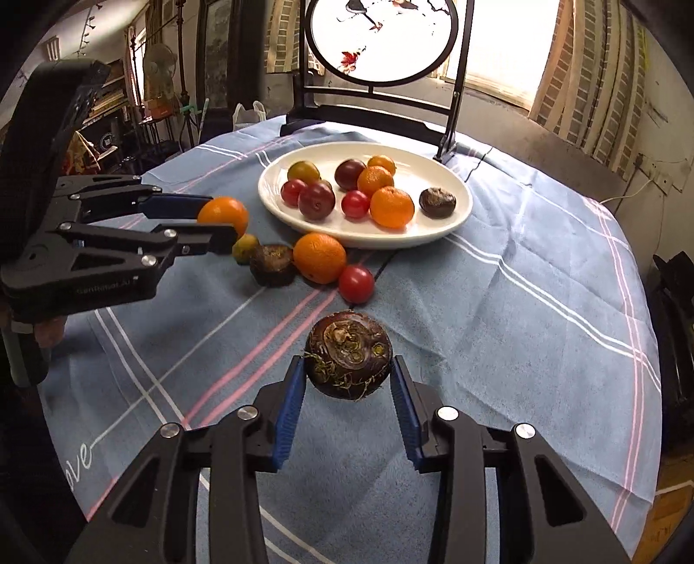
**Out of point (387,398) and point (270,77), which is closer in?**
point (387,398)

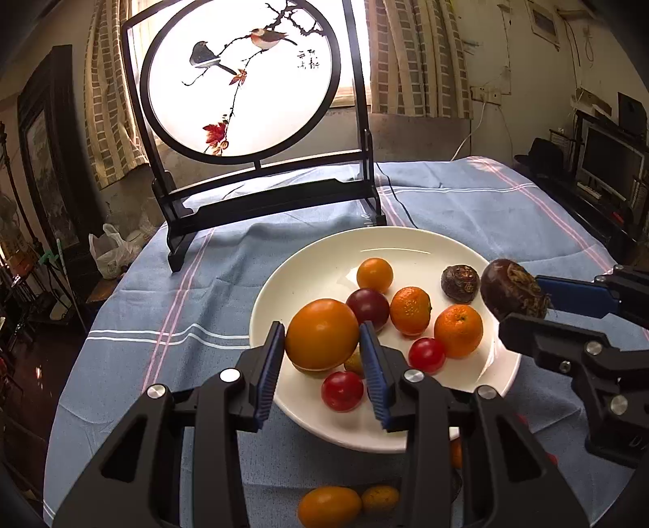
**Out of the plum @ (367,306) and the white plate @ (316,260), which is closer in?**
plum

